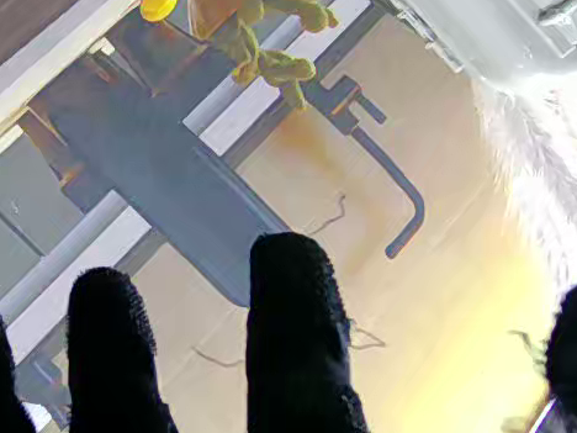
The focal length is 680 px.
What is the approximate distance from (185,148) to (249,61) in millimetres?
100

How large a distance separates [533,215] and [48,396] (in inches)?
17.82

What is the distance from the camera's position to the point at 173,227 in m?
0.57

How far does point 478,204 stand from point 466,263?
55mm

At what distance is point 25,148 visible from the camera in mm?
536

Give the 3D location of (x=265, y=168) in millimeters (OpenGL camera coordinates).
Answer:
(-23, 41, -604)

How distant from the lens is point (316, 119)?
2.066 ft

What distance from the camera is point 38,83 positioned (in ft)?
1.77

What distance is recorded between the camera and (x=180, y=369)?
1.798ft

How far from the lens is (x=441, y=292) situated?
2.116 feet

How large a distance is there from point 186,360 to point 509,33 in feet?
1.08

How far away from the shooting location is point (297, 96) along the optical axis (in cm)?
62.7

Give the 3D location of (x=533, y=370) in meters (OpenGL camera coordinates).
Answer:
(0.201, -0.135, -0.667)

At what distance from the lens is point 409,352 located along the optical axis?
0.63 meters

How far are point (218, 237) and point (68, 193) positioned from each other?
0.436ft

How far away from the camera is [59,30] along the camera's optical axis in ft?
1.78

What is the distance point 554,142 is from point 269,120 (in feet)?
0.84

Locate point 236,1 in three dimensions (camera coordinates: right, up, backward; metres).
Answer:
(-0.049, 0.192, -0.622)
